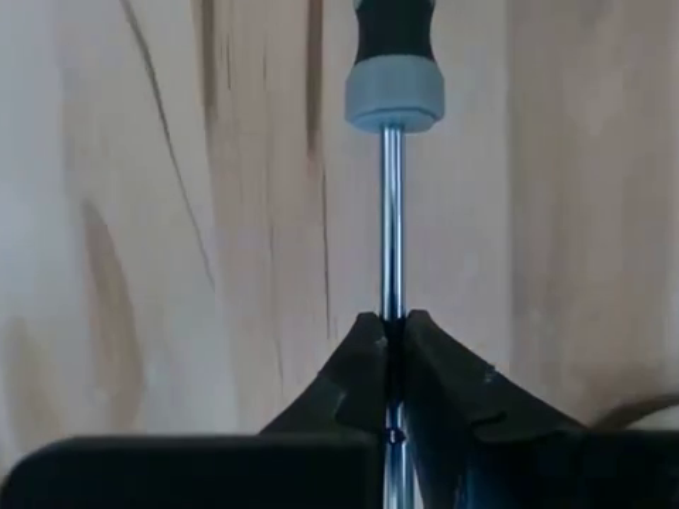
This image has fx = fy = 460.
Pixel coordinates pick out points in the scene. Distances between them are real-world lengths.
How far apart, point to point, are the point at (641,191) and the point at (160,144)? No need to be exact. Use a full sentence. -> The 3D distance between the point at (641,191) and the point at (160,144) comes to 139 millimeters.
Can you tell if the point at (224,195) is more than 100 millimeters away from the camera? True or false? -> true
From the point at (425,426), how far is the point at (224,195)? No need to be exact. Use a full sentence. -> A string stretched from the point at (425,426) to the point at (224,195) would measure 90 millimeters.
